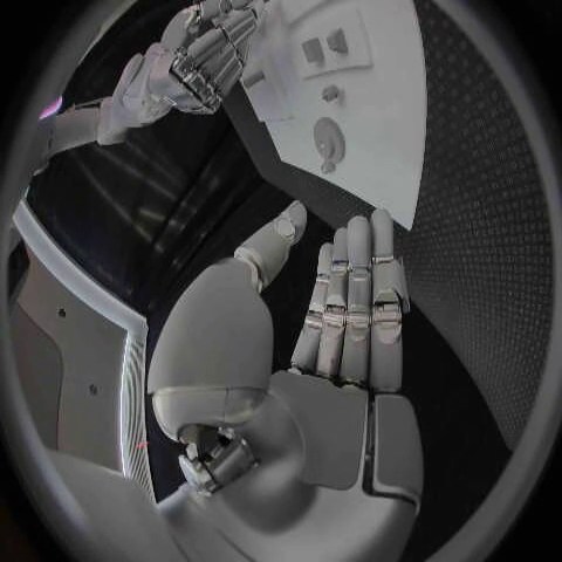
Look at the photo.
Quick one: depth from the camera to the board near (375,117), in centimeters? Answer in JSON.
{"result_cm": 12.4}
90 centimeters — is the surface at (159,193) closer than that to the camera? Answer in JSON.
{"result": false}
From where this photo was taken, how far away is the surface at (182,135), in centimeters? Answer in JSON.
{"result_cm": 96.5}
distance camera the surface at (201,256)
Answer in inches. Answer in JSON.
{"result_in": 60.0}
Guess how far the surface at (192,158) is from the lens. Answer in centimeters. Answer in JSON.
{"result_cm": 112.8}
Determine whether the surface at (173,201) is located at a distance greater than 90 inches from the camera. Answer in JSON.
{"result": false}
